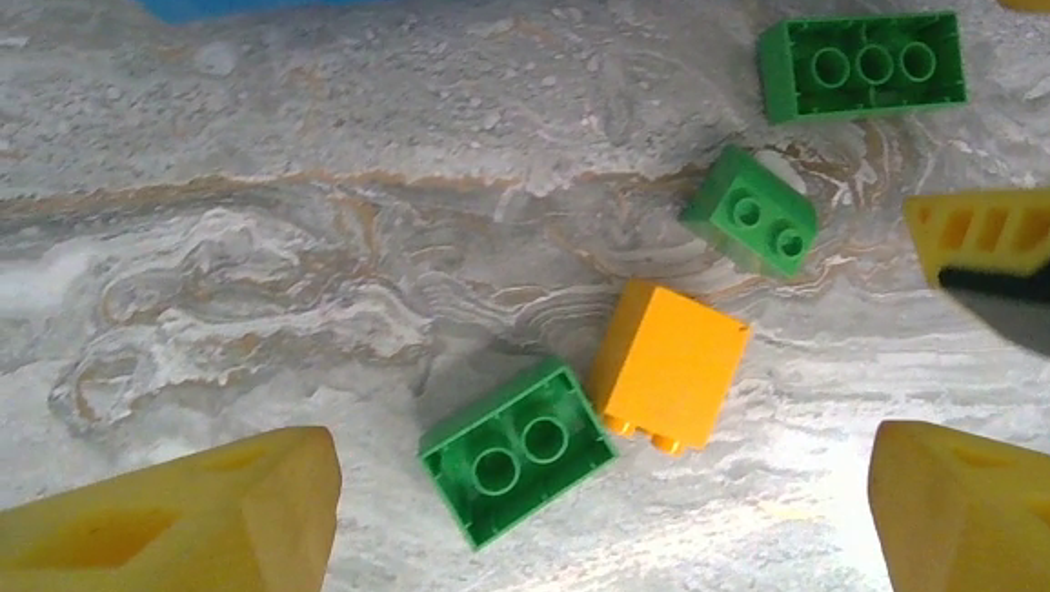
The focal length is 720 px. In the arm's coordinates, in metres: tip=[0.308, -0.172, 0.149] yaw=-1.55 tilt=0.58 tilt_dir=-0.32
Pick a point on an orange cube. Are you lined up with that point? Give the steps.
Orange cube: pixel (674, 365)
Spot straight below the gripper: (510, 348)
Offset right in the image: about 0.044 m
Offset up in the image: about -0.002 m
Image right, in the arm's axes = (cos(yaw), sin(yaw)) = (cos(-1.55), sin(-1.55)) = (0.021, -1.000)
Image up, in the arm's axes = (-sin(yaw), cos(yaw)) = (1.000, 0.021)
Move = offset right * image right + offset up * image up = 0.044 * (0.021, -1.000) + (-0.002) * (1.000, 0.021) = (-0.001, -0.044) m
Goal = tip + move = (0.308, -0.172) + (-0.001, -0.044) = (0.307, -0.216) m
Length of the move = sqrt((-0.001)^2 + (-0.044)^2) = 0.044 m
Lined up (within 0.02 m)? 0.044 >= 0.02, so no
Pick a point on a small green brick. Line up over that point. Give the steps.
Small green brick: pixel (750, 208)
Spot straight below the gripper: (510, 348)
Offset right in the image: about 0.068 m
Offset up in the image: about 0.043 m
Image right, in the arm's axes = (cos(yaw), sin(yaw)) = (cos(-1.55), sin(-1.55)) = (0.021, -1.000)
Image up, in the arm's axes = (-sin(yaw), cos(yaw)) = (1.000, 0.021)
Move = offset right * image right + offset up * image up = 0.068 * (0.021, -1.000) + 0.043 * (1.000, 0.021) = (0.044, -0.067) m
Goal = tip + move = (0.308, -0.172) + (0.044, -0.067) = (0.352, -0.239) m
Length of the move = sqrt(0.044^2 + (-0.067)^2) = 0.080 m
Lined up before moving (within 0.02 m)? 0.080 >= 0.02, so no
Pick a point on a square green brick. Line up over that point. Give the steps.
Square green brick: pixel (515, 450)
Spot straight below the gripper: (510, 348)
Offset right in the image: about 0.001 m
Offset up in the image: about -0.028 m
Image right, in the arm's axes = (cos(yaw), sin(yaw)) = (cos(-1.55), sin(-1.55)) = (0.021, -1.000)
Image up, in the arm's axes = (-sin(yaw), cos(yaw)) = (1.000, 0.021)
Move = offset right * image right + offset up * image up = 0.001 * (0.021, -1.000) + (-0.028) * (1.000, 0.021) = (-0.028, -0.002) m
Goal = tip + move = (0.308, -0.172) + (-0.028, -0.002) = (0.280, -0.174) m
Length of the move = sqrt((-0.028)^2 + (-0.002)^2) = 0.028 m
Lined up before moving (within 0.02 m)? 0.028 >= 0.02, so no
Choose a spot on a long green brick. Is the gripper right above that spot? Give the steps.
Long green brick: pixel (861, 66)
Spot straight below the gripper: (510, 348)
Offset right in the image: about 0.116 m
Offset up in the image: about 0.093 m
Image right, in the arm's axes = (cos(yaw), sin(yaw)) = (cos(-1.55), sin(-1.55)) = (0.021, -1.000)
Image up, in the arm's axes = (-sin(yaw), cos(yaw)) = (1.000, 0.021)
Move = offset right * image right + offset up * image up = 0.116 * (0.021, -1.000) + 0.093 * (1.000, 0.021) = (0.095, -0.114) m
Goal = tip + move = (0.308, -0.172) + (0.095, -0.114) = (0.403, -0.286) m
Length of the move = sqrt(0.095^2 + (-0.114)^2) = 0.148 m
Lined up (within 0.02 m)? 0.148 >= 0.02, so no
